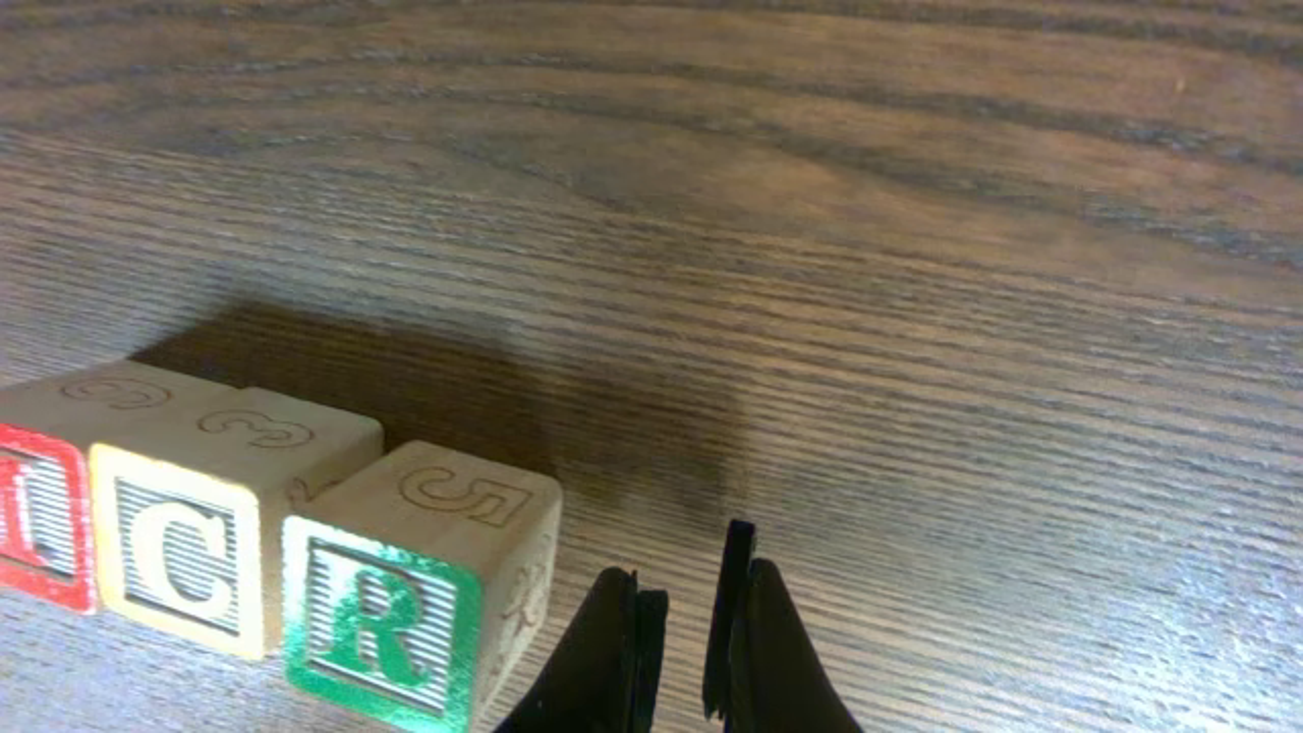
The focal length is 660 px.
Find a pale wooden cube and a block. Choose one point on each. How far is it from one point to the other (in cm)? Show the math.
Pale wooden cube: at (66, 410), depth: about 10.5 cm
Block: at (422, 542), depth: about 8.9 cm
Gap in the image plane: about 6.5 cm
Depth gap = 10.5 - 8.9 = 1.6 cm
Total distance = sqrt(gap in the image plane^2 + depth gap^2) = sqrt(6.5^2 + 1.6^2) = 6.7 cm
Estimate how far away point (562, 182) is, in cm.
10.0
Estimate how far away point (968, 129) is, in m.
0.09
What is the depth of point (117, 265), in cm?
12.4
